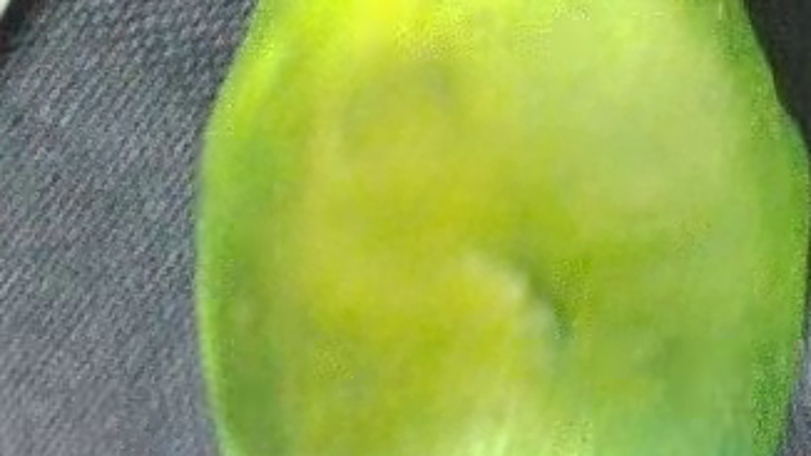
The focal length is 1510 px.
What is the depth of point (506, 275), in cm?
12.8
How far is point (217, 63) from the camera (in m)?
0.175
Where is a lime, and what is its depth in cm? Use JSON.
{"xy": [506, 230], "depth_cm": 12.9}
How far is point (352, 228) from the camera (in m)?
0.131
